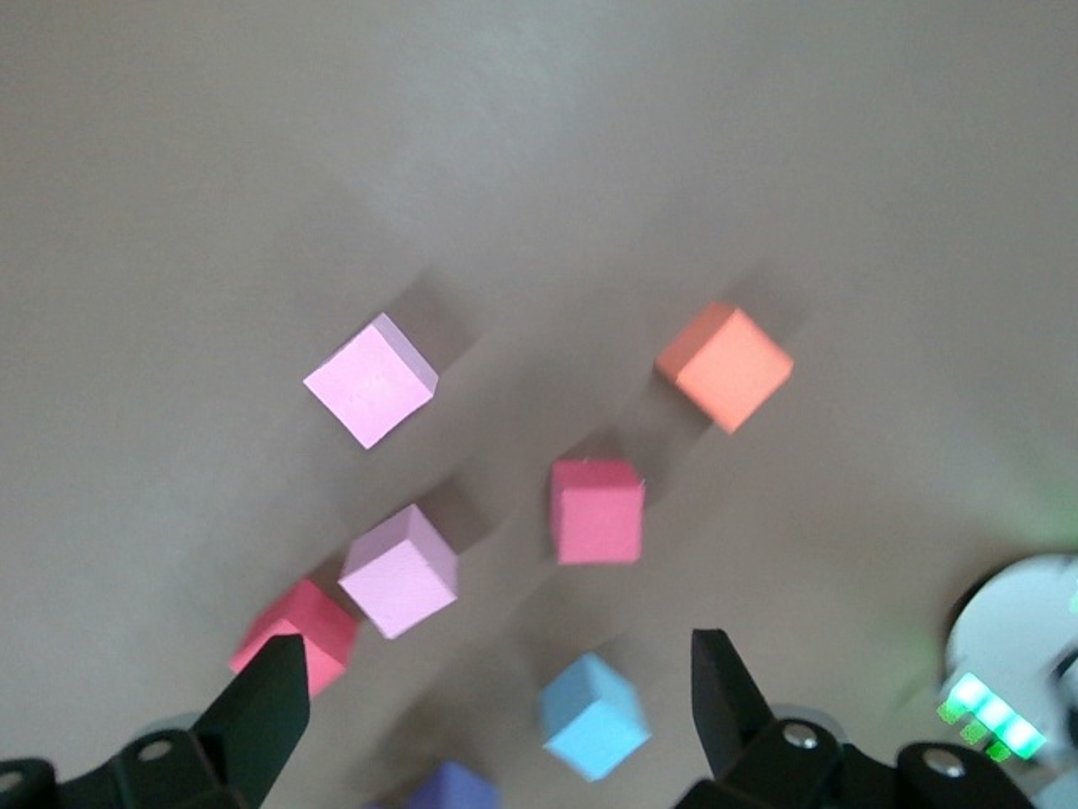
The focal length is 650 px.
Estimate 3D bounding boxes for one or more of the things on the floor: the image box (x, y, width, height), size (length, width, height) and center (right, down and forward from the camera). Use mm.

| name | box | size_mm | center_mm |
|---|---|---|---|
| orange cube | [657, 303, 136, 130] | [67, 66, 59] | [130, -32, 477] |
| pink cube | [340, 504, 118, 135] | [67, 67, 62] | [-103, 119, 496] |
| pink cube | [551, 460, 94, 105] | [64, 64, 61] | [40, 77, 499] |
| blue cube | [541, 652, 109, 130] | [69, 68, 63] | [44, 257, 550] |

